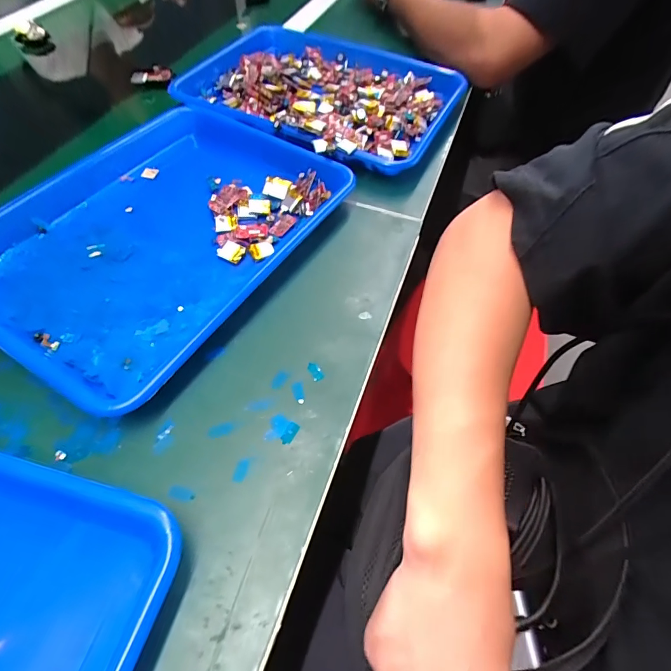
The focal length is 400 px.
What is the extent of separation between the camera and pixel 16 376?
0.305 m

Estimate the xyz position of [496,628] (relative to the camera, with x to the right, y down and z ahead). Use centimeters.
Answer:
(8.5, 15.4, 21.4)

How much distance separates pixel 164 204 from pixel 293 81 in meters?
0.269

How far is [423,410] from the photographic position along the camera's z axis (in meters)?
0.255

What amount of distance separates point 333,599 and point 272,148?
18.00 inches

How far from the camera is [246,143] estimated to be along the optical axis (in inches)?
18.09

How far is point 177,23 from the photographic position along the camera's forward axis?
1.082 m

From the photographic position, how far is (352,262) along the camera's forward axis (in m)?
0.392

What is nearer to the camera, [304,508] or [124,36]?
[304,508]

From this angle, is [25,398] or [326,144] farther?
[326,144]

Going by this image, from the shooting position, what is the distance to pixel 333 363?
0.330 metres

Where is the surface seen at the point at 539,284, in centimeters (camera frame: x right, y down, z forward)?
(12.9, -3.2, 25.5)

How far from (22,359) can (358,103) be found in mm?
443

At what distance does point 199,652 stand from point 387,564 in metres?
0.139

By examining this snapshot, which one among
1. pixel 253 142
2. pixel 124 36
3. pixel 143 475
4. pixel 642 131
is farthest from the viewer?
pixel 124 36

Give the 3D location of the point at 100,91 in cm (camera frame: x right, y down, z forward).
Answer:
(-76.8, -79.5, 132.1)

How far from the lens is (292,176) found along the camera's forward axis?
0.450 meters

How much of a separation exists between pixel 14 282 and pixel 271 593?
33.2 cm

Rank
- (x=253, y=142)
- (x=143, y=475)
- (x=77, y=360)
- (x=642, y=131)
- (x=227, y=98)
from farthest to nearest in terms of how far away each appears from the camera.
(x=227, y=98)
(x=253, y=142)
(x=77, y=360)
(x=143, y=475)
(x=642, y=131)

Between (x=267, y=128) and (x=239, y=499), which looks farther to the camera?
(x=267, y=128)

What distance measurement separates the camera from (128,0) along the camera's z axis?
0.935 m

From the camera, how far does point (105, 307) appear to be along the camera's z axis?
1.114 feet

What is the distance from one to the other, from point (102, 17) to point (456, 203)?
1.054m
